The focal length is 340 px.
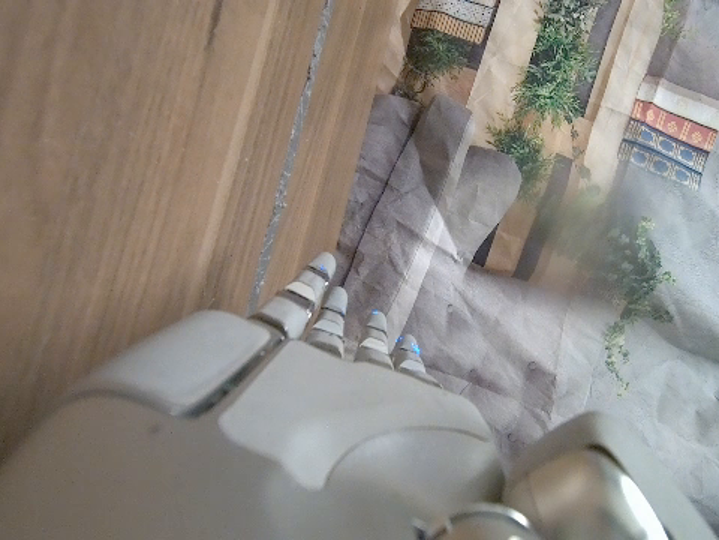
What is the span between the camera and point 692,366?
1.537 ft

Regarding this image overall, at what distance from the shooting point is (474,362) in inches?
19.75

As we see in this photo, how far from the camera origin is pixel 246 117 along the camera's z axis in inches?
7.74

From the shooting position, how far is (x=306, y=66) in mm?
256

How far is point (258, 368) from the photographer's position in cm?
7.6

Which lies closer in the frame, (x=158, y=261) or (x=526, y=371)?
(x=158, y=261)

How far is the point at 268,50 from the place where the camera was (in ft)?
0.66

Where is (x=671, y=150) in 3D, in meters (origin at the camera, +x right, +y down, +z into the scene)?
(0.498, -0.176, 0.474)

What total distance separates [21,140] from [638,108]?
0.68 metres

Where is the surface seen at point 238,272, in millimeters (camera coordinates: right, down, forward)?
(-78, 2, 237)

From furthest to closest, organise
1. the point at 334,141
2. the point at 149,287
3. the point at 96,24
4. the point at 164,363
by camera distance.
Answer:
the point at 334,141, the point at 149,287, the point at 96,24, the point at 164,363

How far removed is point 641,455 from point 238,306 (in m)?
0.24

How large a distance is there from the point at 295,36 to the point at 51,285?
0.620ft

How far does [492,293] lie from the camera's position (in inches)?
20.05

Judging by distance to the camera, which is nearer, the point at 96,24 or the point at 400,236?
the point at 96,24

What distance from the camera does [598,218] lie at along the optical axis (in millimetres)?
479

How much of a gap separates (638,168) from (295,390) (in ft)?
2.08

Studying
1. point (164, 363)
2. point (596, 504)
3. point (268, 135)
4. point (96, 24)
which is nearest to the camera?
point (596, 504)

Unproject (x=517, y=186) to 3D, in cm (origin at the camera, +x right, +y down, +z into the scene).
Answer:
(24.7, -11.9, 49.5)

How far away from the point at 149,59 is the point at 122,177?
38 mm

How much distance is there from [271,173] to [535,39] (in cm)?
50.4

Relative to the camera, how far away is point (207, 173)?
0.18m

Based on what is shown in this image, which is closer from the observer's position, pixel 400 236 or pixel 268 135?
pixel 268 135
